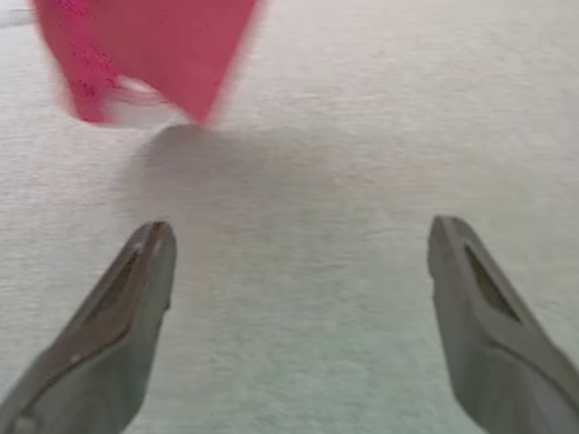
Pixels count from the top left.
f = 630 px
How far is pixel column 139, row 337 from me, looking through this camera?
=> 3.5 inches
Depth estimate for pixel column 407, row 46, please.
=> 13.6 inches
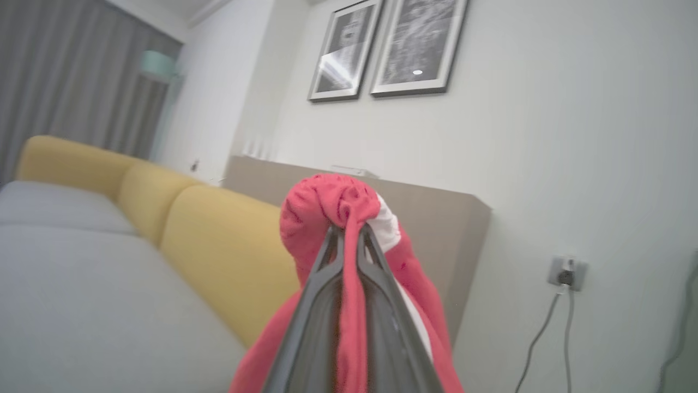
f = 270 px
How far is pixel column 547, row 154 from me, looking through this camera?
=> 34.8 inches
Depth estimate for pixel column 154, row 366, please.
=> 19.3 inches
